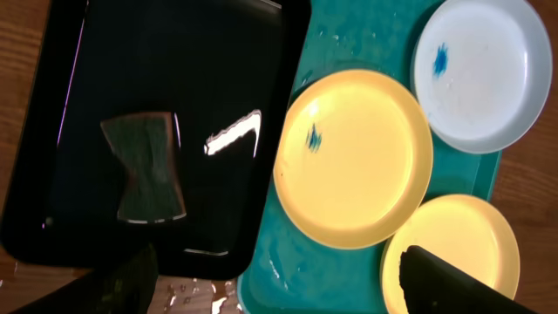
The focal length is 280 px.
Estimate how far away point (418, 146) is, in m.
0.324
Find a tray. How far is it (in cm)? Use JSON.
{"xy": [349, 39], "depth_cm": 30.3}
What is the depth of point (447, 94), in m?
0.336
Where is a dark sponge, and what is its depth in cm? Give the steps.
Position in the image: (144, 167)
Edges: (135, 113), (150, 222)
Apparent size = √((150 - 135)² + (222 - 113)²) = 110 px
Real size ≈ 9.2 cm
Depth = focal length × real size / apparent size = 280 × 9.2 / 110 = 23.4 cm
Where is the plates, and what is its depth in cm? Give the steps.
Position in the image: (353, 157)
Edges: (334, 248), (375, 71)
Apparent size = √((375 - 334)² + (248 - 71)²) = 182 px
Real size ≈ 19.0 cm
Depth = focal length × real size / apparent size = 280 × 19.0 / 182 = 29.2 cm
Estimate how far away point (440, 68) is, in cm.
32.9
